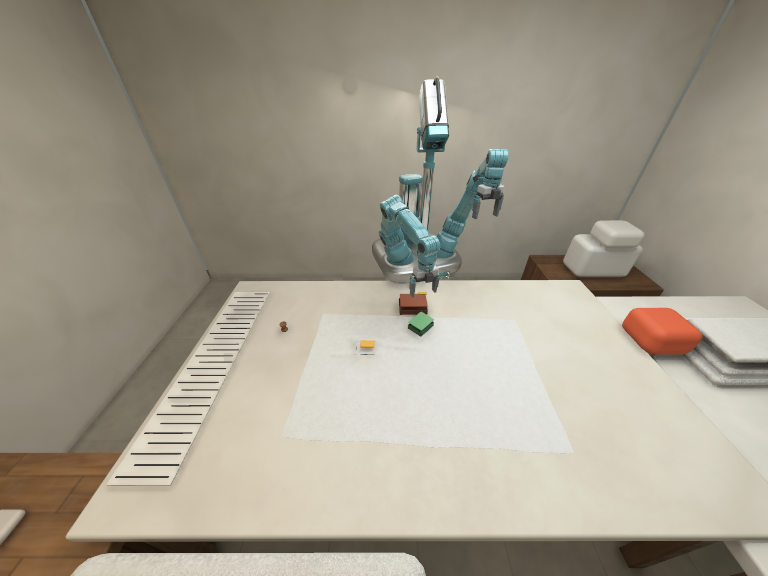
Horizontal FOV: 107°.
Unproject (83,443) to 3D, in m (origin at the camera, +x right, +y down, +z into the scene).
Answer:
(-1.749, 0.905, 1.659)

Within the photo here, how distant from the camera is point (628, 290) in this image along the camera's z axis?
6.764 ft

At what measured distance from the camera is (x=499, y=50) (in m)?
1.864

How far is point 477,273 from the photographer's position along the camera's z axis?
2.940m

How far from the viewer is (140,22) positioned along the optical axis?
178.2cm

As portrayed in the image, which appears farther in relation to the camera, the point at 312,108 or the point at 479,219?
the point at 479,219

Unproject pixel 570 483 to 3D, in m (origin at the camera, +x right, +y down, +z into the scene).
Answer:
(0.555, 0.581, 0.848)

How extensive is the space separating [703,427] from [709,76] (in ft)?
7.418

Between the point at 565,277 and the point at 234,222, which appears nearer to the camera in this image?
the point at 565,277

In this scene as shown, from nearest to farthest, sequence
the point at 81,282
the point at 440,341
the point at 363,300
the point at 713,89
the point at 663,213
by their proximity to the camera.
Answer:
the point at 440,341 < the point at 363,300 < the point at 81,282 < the point at 713,89 < the point at 663,213

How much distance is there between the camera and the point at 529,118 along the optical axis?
2.098 metres

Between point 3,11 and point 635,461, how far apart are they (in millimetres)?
3225

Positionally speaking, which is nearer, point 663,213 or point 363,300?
point 363,300

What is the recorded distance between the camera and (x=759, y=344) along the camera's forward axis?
1.143 meters

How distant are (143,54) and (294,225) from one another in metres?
1.434

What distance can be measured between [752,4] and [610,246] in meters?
1.469

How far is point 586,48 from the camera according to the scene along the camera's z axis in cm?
185.8

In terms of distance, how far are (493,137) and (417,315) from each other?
5.440 ft

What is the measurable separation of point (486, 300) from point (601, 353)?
1.750 feet

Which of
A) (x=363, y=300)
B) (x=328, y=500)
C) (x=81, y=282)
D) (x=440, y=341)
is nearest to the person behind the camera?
(x=328, y=500)

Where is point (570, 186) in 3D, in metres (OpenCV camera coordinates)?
(1.570, -0.854, 2.400)

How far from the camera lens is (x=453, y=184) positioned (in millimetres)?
2390

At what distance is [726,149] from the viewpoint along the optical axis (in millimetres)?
1744
